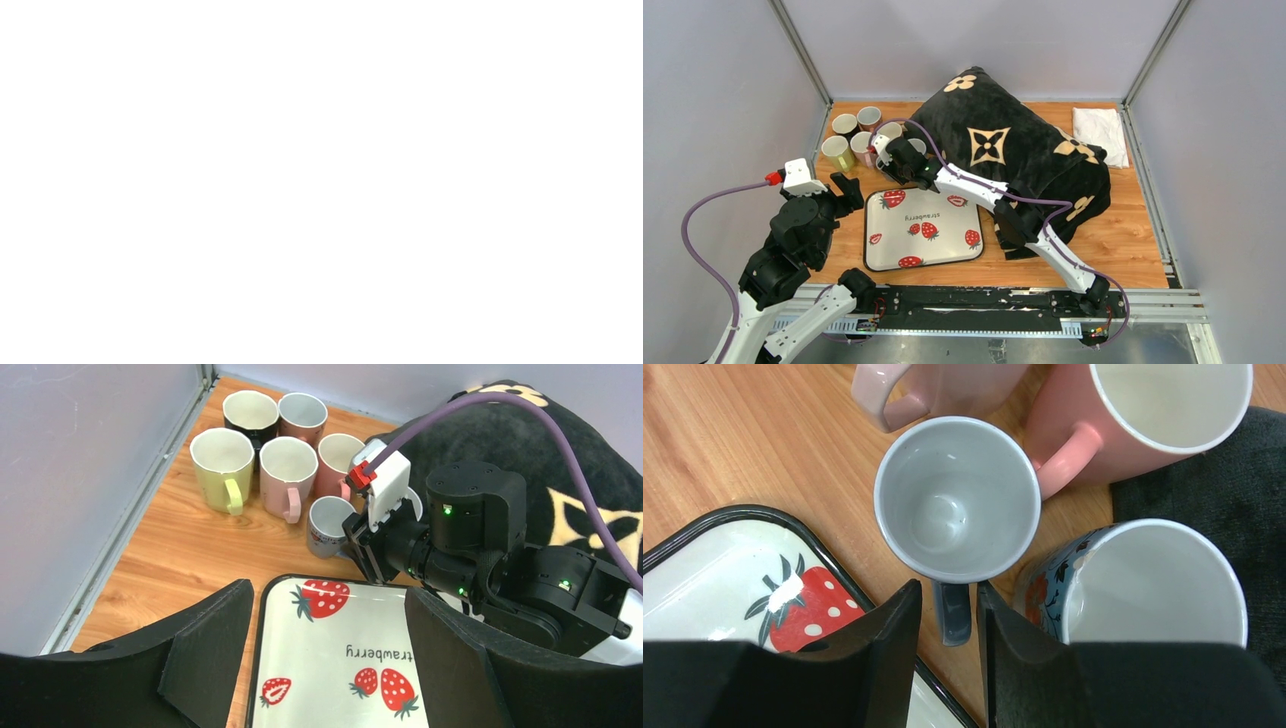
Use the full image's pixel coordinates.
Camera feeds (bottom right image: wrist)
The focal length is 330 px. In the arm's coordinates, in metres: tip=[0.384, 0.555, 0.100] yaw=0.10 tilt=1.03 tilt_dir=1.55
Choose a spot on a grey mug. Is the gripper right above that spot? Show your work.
Grey mug: at (959, 500)
Spot straight below the gripper: (948, 586)
Offset right in the picture ≈ 0.006 m
Offset up in the picture ≈ 0.044 m
Picture right, in the arm's axes = (cos(yaw), sin(yaw)) = (cos(0.10), sin(0.10)) = (0.995, 0.100)
Picture up, in the arm's axes = (-sin(yaw), cos(yaw)) = (-0.100, 0.995)
Move = offset right × picture right + offset up × picture up = 0.006 × (0.995, 0.100) + 0.044 × (-0.100, 0.995) = (0.002, 0.044) m
Goal = tip + move = (0.384, 0.555) + (0.002, 0.044) = (0.386, 0.599) m
Length of the move = √(0.002² + 0.044²) = 0.044 m
Lined up (within 0.02 m)? 0.044 ≥ 0.02, so no
